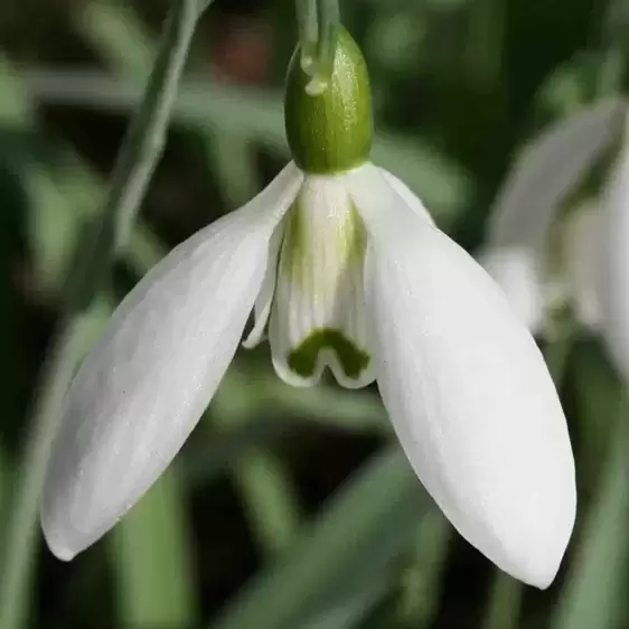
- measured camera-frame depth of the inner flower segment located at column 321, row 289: 9.4 centimetres
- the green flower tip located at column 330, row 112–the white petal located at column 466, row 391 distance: 1.5 centimetres
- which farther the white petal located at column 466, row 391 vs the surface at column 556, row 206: the surface at column 556, row 206
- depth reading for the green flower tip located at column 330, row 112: 8.9 centimetres
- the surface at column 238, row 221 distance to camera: 9.2 centimetres
